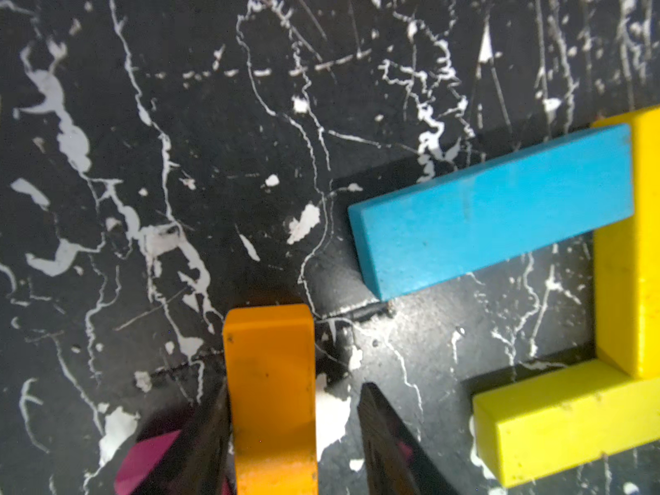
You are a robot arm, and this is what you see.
(1) Please tell me the depth of point 133,42 as seen from the camera. (Unit: cm)
Solution: 7.4 centimetres
(2) Depth of point 194,213 from the viewer? (Unit: cm)
Solution: 8.6 centimetres
(3) What is the distance between the camera and point 365,440? (Unit: cm)
Solution: 9.1 centimetres
(4) Between point 192,434 and point 434,76, which is further from where the shot was taken?
Solution: point 434,76
(5) Let me know whether point 312,236 is farther from the camera than 20 centimetres. Write 1 for yes and 0 for no.
Solution: 0
(6) Measure the straight-line distance from point 312,236 to point 110,64. (Unit: cm)
Solution: 7.8 centimetres
